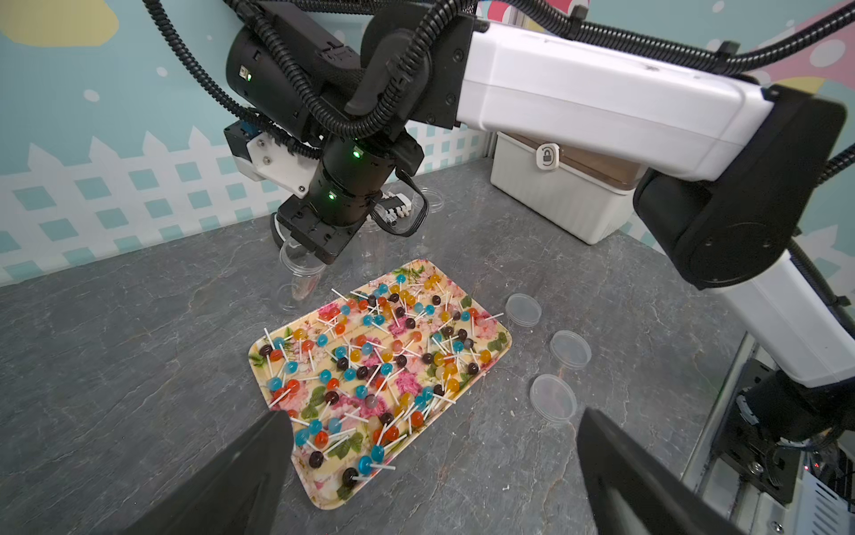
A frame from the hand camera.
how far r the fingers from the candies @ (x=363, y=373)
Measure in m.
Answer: 0.294 m
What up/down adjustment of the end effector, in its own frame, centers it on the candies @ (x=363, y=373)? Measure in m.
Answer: down: 0.194 m
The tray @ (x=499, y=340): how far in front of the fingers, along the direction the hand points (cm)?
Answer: 27.0 cm
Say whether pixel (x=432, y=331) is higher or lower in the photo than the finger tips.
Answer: higher
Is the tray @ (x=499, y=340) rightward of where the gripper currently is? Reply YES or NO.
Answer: YES
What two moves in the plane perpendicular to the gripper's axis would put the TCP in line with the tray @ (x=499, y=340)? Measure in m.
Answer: right: 0.098 m, down: 0.202 m
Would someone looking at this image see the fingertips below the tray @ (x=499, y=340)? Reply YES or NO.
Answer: YES
